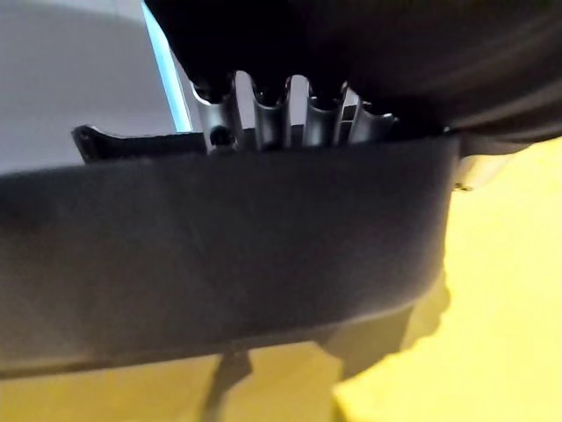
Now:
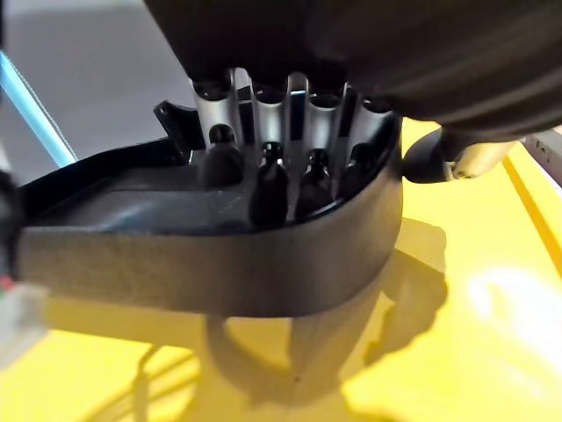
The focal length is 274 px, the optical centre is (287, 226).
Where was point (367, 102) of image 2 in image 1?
on the gripper
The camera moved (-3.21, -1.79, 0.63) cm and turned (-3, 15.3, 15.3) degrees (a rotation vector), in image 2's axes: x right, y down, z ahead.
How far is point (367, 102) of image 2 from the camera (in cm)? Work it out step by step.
Match in image 1: it moves with the camera, so can't triangulate
Estimated depth ~ 8.9 cm
